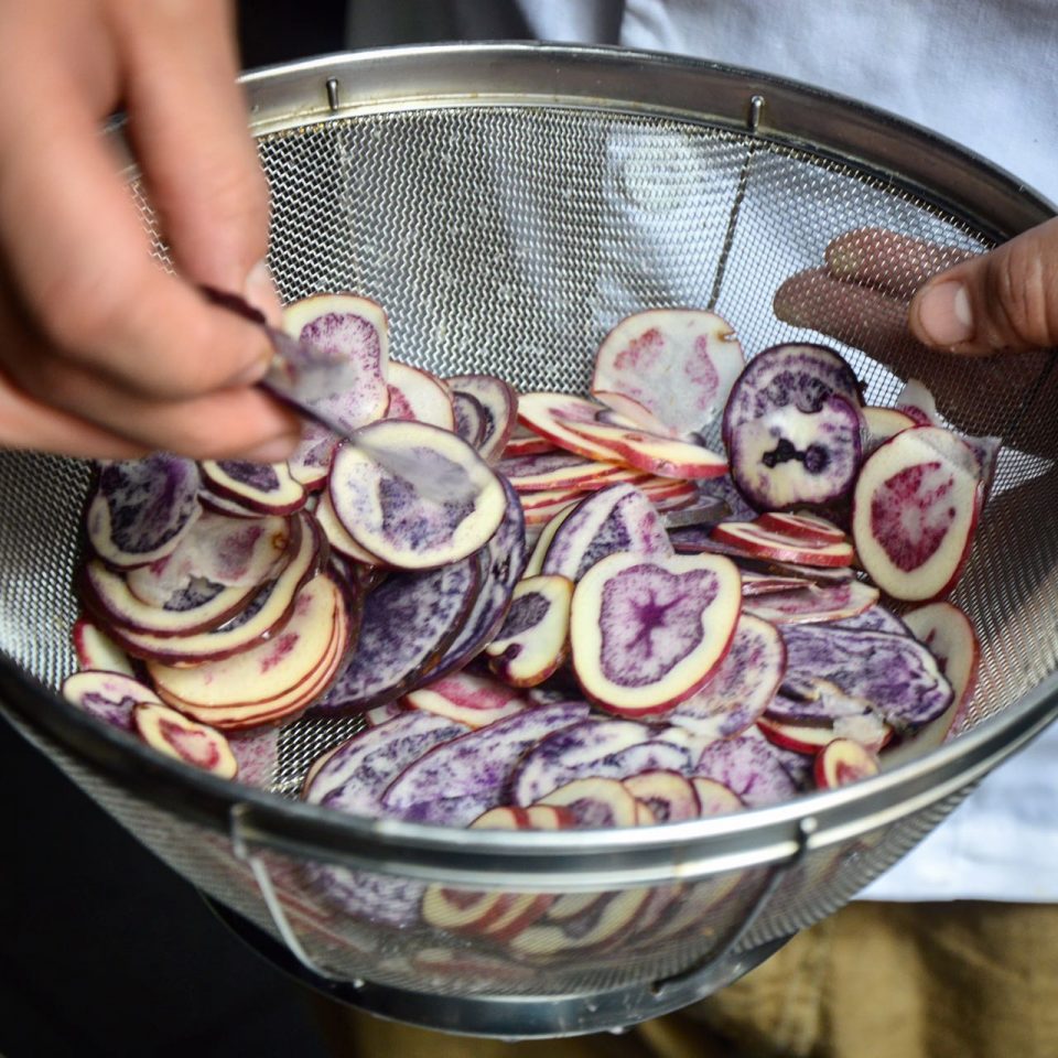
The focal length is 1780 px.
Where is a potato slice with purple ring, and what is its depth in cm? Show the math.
Pixel: (918, 513)
Opposite edges: (903, 598), (931, 427)
Apparent size = √((931 - 903)² + (598 - 427)²) = 173 px
Actual size ≈ 4.2 cm
Distance from the camera = focal length · actual size / apparent size = 1780 · 4.2 / 173 = 43.2 cm
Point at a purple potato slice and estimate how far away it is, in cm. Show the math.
Pixel: (473, 768)
Opposite edges: (393, 814), (583, 702)
Apparent size = √((583 - 393)² + (814 - 702)²) = 221 px
Actual size ≈ 4.8 cm
Distance from the camera = focal length · actual size / apparent size = 1780 · 4.8 / 221 = 38.7 cm
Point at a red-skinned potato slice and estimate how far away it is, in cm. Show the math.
Pixel: (245, 621)
Opposite edges: (135, 656), (324, 561)
Apparent size = √((324 - 135)² + (656 - 561)²) = 212 px
Actual size ≈ 4.8 cm
Distance from the camera = focal length · actual size / apparent size = 1780 · 4.8 / 212 = 40.3 cm
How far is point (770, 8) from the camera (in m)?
0.452
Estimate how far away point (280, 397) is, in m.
0.310
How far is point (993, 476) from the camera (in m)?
0.438
